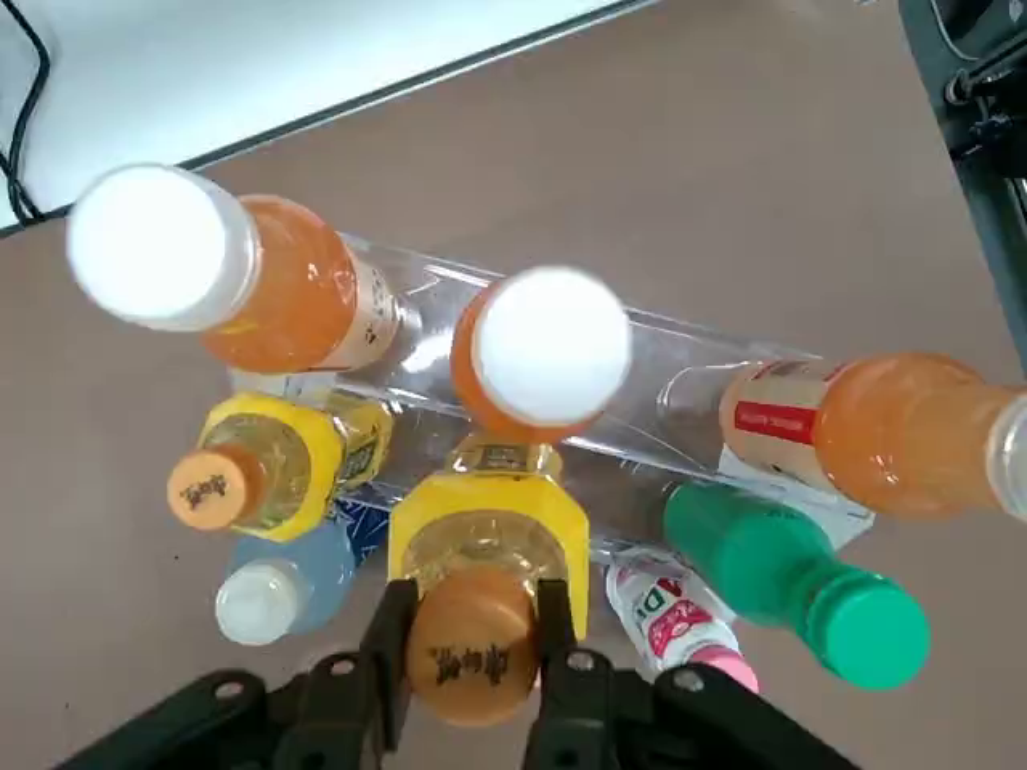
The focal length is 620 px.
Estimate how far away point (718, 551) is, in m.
0.339
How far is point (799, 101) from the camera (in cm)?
53.1
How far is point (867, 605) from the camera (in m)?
0.243
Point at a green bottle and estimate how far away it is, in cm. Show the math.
Position in the image: (761, 554)
Edges: (764, 624), (827, 540)
Span in the image = √((827 - 764)² + (624 - 540)²) = 105 px
Real span ≈ 5.4 cm
Depth = focal length · real span / span in the image = 620 · 5.4 / 105 = 31.9 cm
